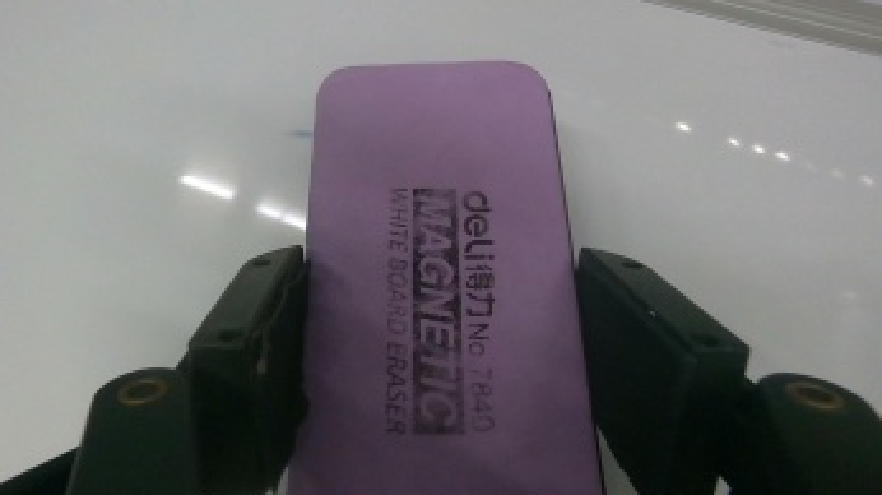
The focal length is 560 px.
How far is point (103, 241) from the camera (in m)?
0.142
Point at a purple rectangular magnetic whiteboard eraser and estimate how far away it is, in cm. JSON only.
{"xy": [442, 475], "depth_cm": 8.4}
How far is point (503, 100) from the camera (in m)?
0.112
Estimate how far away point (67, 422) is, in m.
0.124
